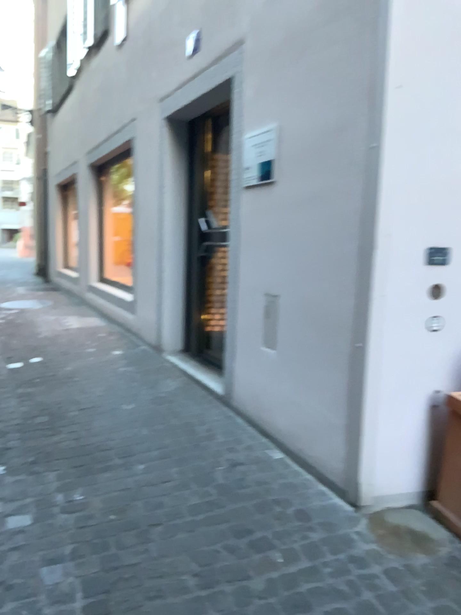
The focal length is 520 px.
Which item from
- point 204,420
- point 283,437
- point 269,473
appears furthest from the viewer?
point 204,420

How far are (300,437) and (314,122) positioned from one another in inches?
61.6

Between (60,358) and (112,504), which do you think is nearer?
(112,504)

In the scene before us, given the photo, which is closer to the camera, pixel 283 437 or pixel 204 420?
pixel 283 437

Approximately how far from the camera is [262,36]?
291 cm

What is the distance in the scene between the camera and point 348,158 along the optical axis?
2271mm

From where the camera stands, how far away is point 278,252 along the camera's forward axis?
9.23 ft

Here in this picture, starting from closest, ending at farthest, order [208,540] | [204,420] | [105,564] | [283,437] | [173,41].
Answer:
[105,564], [208,540], [283,437], [204,420], [173,41]

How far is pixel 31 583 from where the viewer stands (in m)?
1.77

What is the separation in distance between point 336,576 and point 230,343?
1.75 meters

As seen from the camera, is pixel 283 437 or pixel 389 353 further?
pixel 283 437

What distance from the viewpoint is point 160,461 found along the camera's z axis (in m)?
2.63

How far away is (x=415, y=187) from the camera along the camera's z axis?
83.8 inches

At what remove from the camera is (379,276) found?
6.93ft

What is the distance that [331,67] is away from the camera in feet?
7.72

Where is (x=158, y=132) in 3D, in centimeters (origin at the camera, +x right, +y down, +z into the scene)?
(-63, -151, 461)

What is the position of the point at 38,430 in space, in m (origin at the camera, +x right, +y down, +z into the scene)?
(-1.11, 0.75, 3.01)

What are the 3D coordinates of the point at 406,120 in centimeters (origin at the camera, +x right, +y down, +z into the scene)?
(71, -73, 207)

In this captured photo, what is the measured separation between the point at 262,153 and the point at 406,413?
62.7 inches

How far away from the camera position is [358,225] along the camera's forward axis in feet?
7.31

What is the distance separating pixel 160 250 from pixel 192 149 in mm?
920

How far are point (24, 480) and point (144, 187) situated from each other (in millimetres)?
3130

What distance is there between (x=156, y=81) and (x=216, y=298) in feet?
6.63
